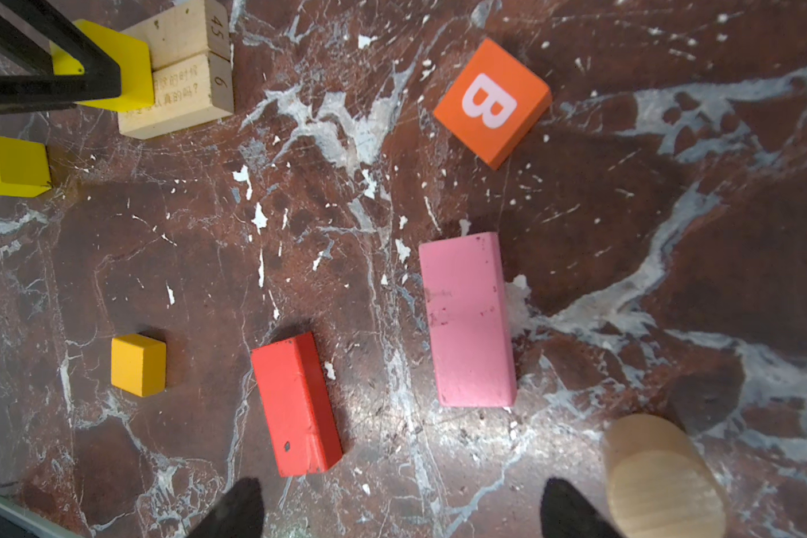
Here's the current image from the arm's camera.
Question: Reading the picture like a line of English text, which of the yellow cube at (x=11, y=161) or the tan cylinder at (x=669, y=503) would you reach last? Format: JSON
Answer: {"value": "the tan cylinder"}

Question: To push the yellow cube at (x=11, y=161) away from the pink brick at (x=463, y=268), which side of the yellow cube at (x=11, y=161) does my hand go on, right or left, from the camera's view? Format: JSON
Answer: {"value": "right"}

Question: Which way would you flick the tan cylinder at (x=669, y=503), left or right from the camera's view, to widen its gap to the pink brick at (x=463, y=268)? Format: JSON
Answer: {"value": "right"}

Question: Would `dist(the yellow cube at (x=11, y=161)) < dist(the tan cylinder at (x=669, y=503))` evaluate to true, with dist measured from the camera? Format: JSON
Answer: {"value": "no"}

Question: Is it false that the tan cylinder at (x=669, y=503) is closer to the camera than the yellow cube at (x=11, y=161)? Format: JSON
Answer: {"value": "no"}

